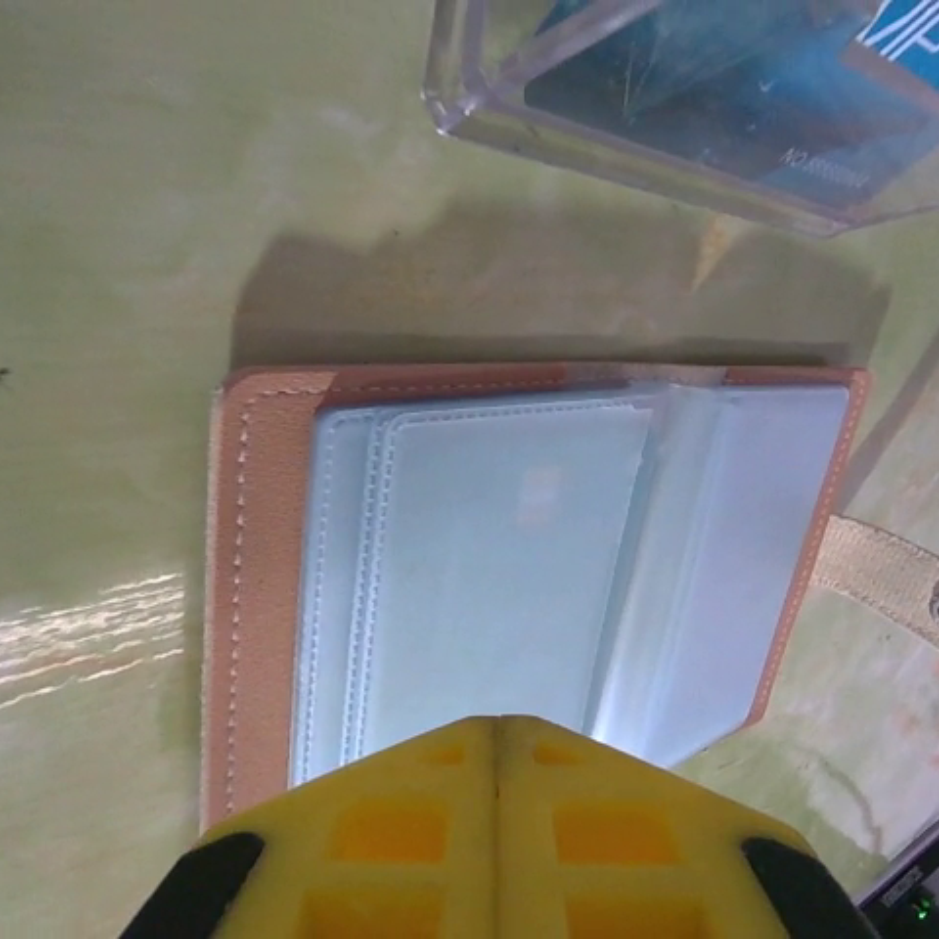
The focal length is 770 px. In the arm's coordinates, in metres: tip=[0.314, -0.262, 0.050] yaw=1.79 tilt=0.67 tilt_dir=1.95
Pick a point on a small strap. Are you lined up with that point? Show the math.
Small strap: at (910, 580)
Going straight down, the gripper lands at: (385, 608)
Error right in the image: about 0.137 m
Error up in the image: about -0.036 m, ignoring height (the point only appears above the landing spot because of the viewpoint)
Image right, in the arm's axes = (cos(yaw), sin(yaw)) = (cos(1.79), sin(1.79)) = (-0.217, 0.976)
Image up, in the arm's axes = (-sin(yaw), cos(yaw)) = (-0.976, -0.217)
Move = error right * image right + error up * image up = 0.137 * (-0.217, 0.976) + (-0.036) * (-0.976, -0.217) = (0.005, 0.142) m
New position = tip + move = (0.314, -0.262) + (0.005, 0.142) = (0.319, -0.120) m
Length of the move = sqrt(0.005^2 + 0.142^2) = 0.142 m
Lined up (within 0.02 m)? 0.142 >= 0.02, so no
